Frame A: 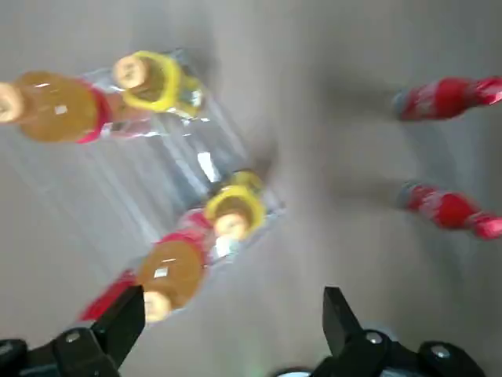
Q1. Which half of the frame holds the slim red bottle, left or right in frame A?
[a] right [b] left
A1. a

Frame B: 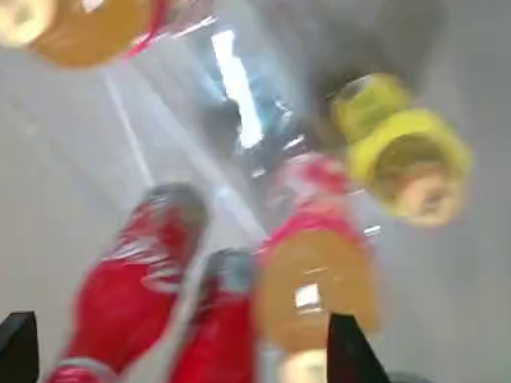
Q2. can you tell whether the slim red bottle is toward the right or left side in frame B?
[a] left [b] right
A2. a

